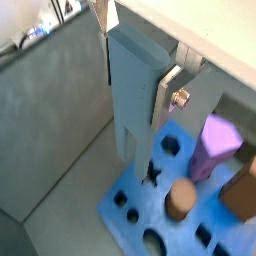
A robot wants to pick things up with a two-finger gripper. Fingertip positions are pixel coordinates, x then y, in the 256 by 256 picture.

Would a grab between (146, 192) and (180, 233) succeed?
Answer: No

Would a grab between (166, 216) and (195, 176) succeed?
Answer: No

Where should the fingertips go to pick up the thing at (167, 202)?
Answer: [[164, 185], [194, 218]]

